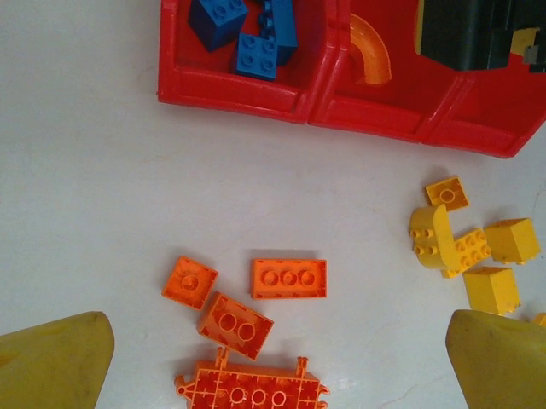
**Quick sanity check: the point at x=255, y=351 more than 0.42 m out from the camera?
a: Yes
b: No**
b

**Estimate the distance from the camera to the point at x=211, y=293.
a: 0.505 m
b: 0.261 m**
b

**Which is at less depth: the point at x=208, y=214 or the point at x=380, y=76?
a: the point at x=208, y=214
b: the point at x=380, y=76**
a

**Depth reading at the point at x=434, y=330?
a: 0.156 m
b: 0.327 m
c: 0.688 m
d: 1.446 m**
b

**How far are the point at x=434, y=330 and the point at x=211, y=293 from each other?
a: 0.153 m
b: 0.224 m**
b

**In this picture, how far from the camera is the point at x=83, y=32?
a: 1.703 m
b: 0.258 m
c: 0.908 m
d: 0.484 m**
b

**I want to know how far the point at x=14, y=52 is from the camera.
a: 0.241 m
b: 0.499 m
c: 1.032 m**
a

